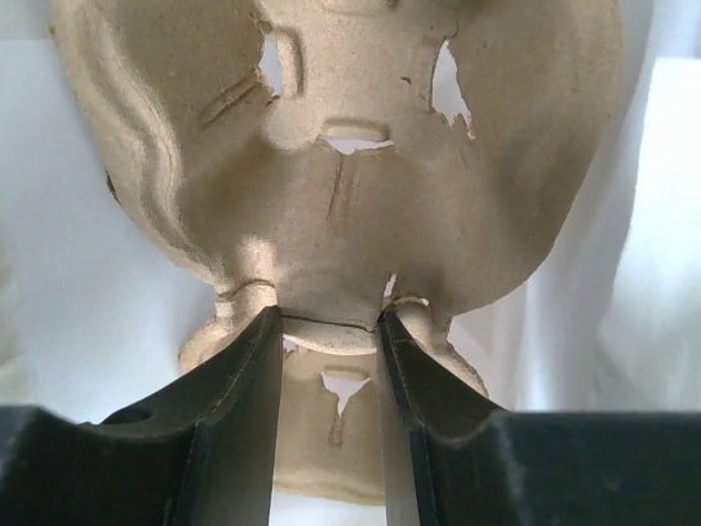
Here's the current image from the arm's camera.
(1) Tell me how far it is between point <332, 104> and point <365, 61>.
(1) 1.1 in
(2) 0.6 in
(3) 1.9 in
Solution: (2)
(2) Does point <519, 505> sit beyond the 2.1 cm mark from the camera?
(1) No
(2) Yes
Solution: (2)
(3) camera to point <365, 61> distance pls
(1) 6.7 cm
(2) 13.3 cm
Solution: (2)
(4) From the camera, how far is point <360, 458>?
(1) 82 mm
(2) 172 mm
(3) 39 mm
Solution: (2)
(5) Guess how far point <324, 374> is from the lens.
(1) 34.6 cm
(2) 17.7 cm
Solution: (2)
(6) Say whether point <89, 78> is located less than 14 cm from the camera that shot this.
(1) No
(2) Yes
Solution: (2)
